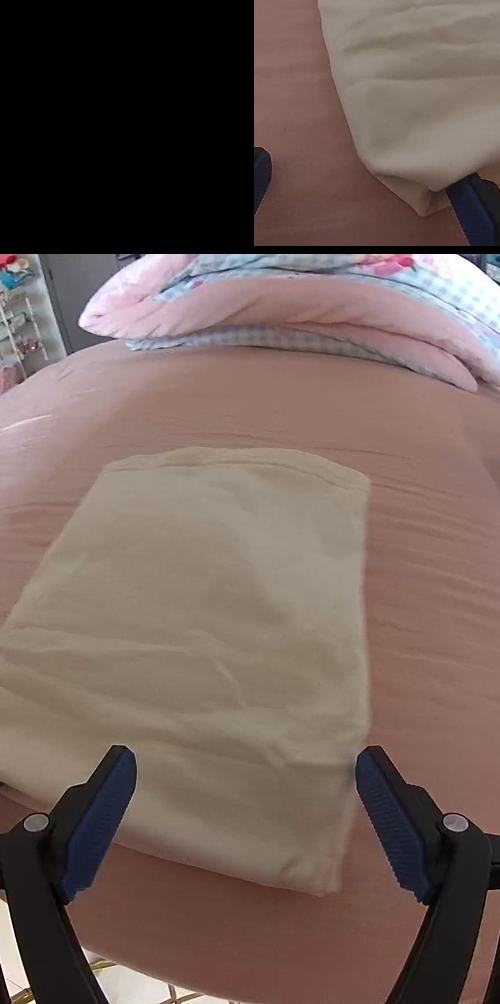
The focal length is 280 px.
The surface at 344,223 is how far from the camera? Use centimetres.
Approximately 11.9 centimeters.
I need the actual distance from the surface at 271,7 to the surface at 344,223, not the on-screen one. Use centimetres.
Approximately 13.7 centimeters.
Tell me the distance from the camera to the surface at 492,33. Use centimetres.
Approximately 12.2 centimeters.
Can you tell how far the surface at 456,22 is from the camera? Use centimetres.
Approximately 12.0 centimeters.
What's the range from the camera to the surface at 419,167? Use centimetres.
Approximately 10.0 centimeters.
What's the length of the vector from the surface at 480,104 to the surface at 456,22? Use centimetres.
Approximately 4.0 centimeters.
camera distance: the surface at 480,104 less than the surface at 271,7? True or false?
True.
